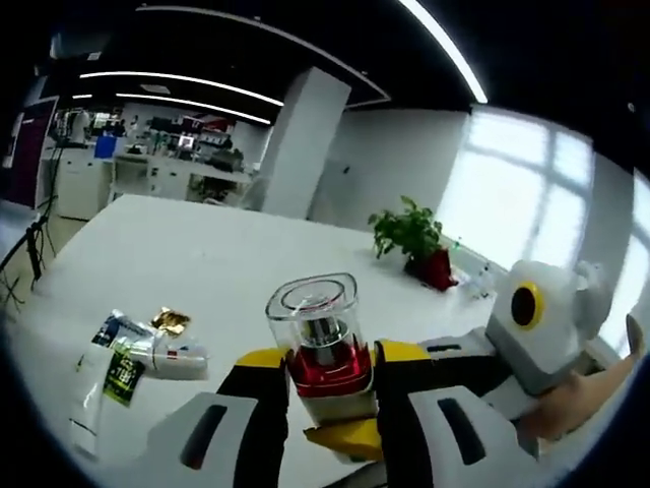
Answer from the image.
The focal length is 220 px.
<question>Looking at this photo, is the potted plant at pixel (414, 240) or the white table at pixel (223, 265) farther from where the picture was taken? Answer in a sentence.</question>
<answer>I'd go with the potted plant.</answer>
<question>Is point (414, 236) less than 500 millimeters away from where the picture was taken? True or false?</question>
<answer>false</answer>
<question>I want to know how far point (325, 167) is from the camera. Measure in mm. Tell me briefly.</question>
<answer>Close to 3904 millimeters.</answer>
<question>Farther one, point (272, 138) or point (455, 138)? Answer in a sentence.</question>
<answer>Point (272, 138) is the more distant one.</answer>
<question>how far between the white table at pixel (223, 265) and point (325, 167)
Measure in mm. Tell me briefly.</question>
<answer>About 3688 millimeters apart.</answer>
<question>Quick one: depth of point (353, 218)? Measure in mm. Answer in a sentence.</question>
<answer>I'd estimate 3307 millimeters.</answer>
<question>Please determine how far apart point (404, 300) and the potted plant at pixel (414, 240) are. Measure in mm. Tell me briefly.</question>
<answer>Roughly 314 millimeters in a straight line.</answer>
